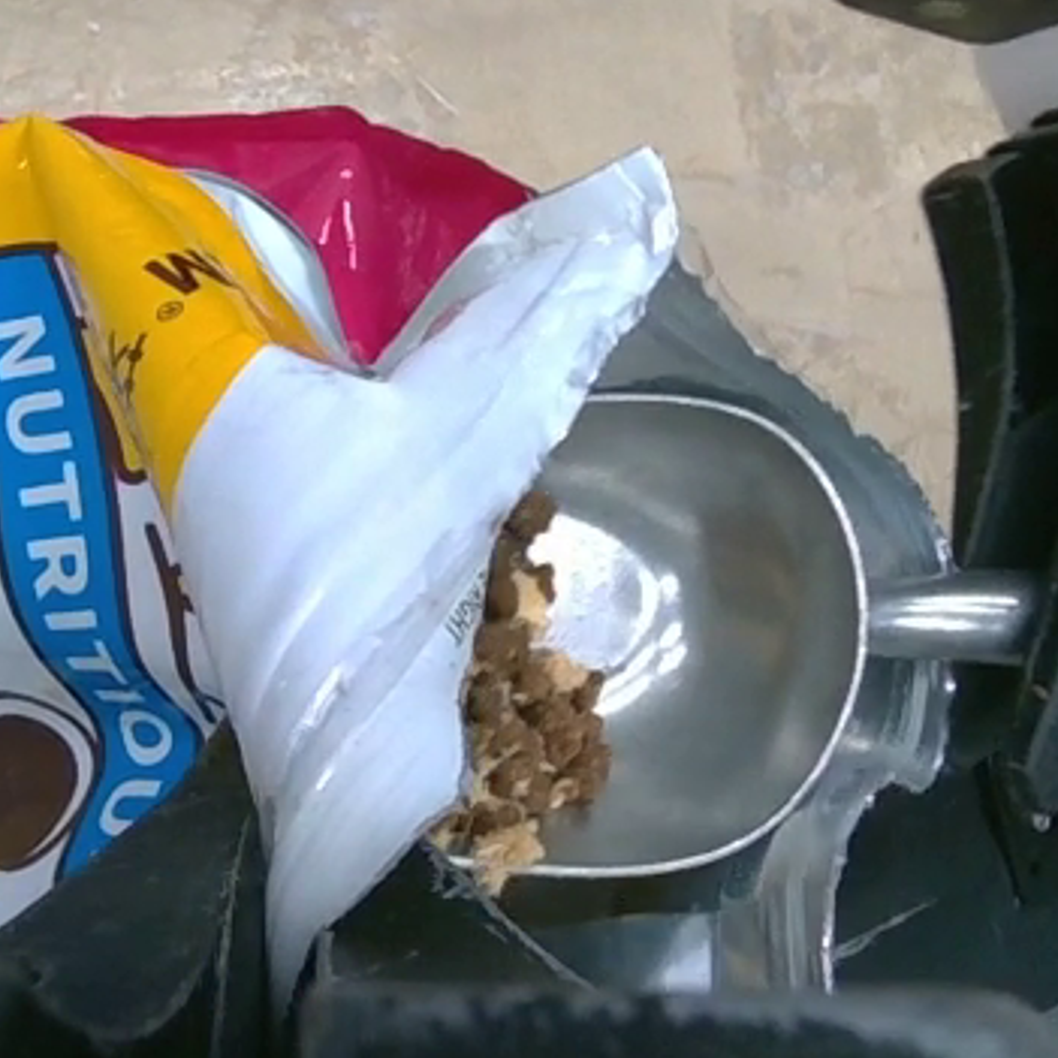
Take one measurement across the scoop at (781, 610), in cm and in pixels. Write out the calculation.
Real size ≈ 6.5 cm
Endpoints: (770, 830), (791, 435)
Size in the image = √((791 - 770)² + (830 - 435)²) = 396 px
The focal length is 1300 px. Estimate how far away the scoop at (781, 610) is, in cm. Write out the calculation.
Distance = focal length · real size / size in the image = 1300 · 6.5 / 396 = 21.3 cm
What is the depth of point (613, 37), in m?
0.494
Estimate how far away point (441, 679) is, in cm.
10.0
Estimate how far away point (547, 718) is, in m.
0.213
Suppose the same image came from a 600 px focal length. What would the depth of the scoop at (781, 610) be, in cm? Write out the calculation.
Distance = focal length · real size / size in the image = 600 · 6.5 / 396 = 9.8 cm
